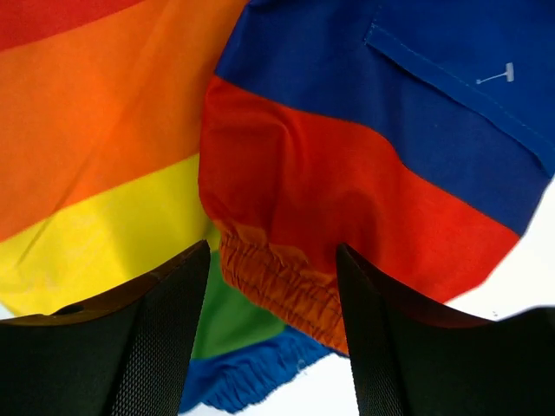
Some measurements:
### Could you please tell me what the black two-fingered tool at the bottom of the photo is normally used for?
Gripping and picking up objects

### In this photo, does pixel [377, 188] lie less than 3.2 inches from the point the shot was taken from?
no

### From this vantage point, how far off is the orange elastic hem near [277, 290]? Use a full sentence.
By my estimate, the orange elastic hem near [277, 290] is 6.3 inches from the camera.

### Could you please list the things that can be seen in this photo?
There is a multicoloured striped piece of fabric with gathered edges, a white surface under it, and two black gripper fingers.

### How much farther off is pixel [263, 335] than pixel [84, 276]? Use a full sentence.
The additional distance from the camera to pixel [263, 335], beyond pixel [84, 276], is 1.5 inches.

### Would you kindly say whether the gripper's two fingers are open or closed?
The two fingers are open, with a gap between them.

